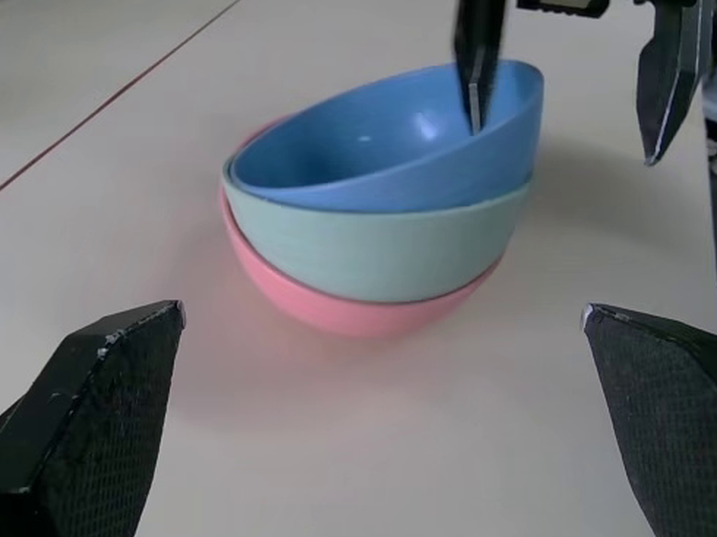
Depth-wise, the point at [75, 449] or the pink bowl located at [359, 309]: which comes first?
The point at [75, 449].
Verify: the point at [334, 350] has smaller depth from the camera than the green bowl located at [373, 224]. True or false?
False.
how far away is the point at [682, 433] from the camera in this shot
Approx. 7.6 cm.
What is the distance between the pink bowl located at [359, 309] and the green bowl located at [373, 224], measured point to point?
Approx. 3.6 cm.
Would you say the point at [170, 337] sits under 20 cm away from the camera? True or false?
True.
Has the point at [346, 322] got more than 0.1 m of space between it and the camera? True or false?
True.
